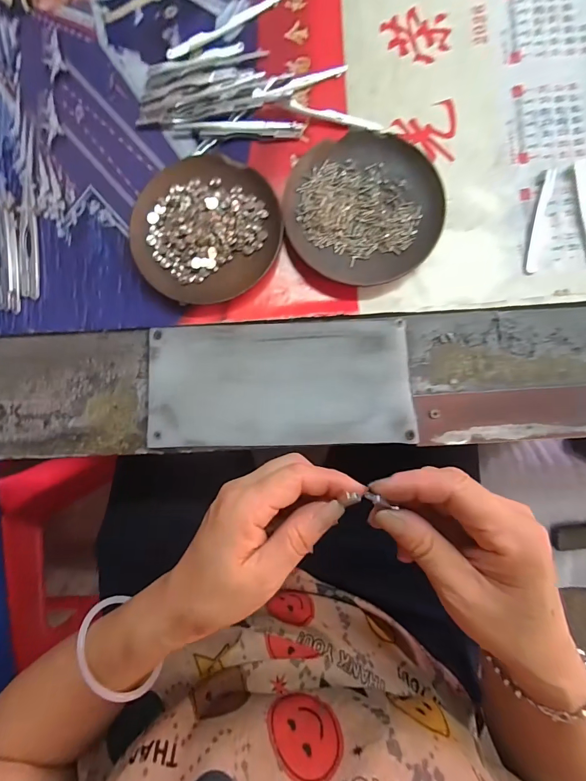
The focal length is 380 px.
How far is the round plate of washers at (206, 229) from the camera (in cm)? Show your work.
Endpoints: (130, 228), (283, 228)
Real span ≈ 12.1 cm
Span in pixels = 283 - 130 = 153 px
Depth = focal length × real span / span in pixels = 380 × 12.1 / 153 = 30.1 cm
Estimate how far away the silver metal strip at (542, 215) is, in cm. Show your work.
Endpoints: (549, 169), (531, 275)
Real span ≈ 8.1 cm
Span in pixels = √((549 - 531)² + (275 - 169)²) = 108 px
Depth = focal length × real span / span in pixels = 380 × 8.1 / 108 = 28.5 cm
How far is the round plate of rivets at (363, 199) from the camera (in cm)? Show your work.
Endpoints: (282, 209), (445, 209)
Real span ≈ 12.5 cm
Span in pixels = 445 - 282 = 163 px
Depth = focal length × real span / span in pixels = 380 × 12.5 / 163 = 29.1 cm
